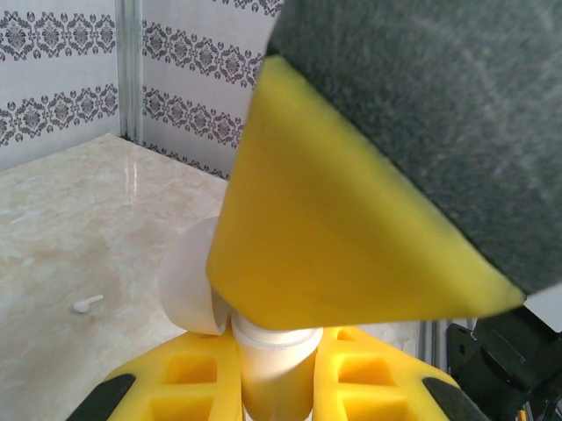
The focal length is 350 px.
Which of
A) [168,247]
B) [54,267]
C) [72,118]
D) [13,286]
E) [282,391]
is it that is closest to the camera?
[282,391]

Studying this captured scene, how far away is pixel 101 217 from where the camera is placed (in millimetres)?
533

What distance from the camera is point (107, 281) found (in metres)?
0.44

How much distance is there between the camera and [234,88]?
0.69m

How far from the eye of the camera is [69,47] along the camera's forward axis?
0.62 metres

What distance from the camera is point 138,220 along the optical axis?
54.7 cm

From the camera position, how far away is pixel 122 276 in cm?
44.6

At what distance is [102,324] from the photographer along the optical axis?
385 mm

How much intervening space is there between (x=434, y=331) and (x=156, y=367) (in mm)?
505

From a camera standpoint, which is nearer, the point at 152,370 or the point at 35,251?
the point at 152,370

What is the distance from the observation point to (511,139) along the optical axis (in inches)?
1.25

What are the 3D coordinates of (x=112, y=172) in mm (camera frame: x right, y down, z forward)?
(-305, -77, 645)

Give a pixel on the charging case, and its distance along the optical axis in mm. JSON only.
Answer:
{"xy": [273, 378], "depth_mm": 73}

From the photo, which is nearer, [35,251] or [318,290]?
[318,290]

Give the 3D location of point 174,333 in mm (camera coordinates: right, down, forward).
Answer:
(-116, 138, 394)

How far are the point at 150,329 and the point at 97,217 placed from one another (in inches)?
9.00

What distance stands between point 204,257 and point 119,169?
25.93 inches

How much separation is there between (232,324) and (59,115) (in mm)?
740
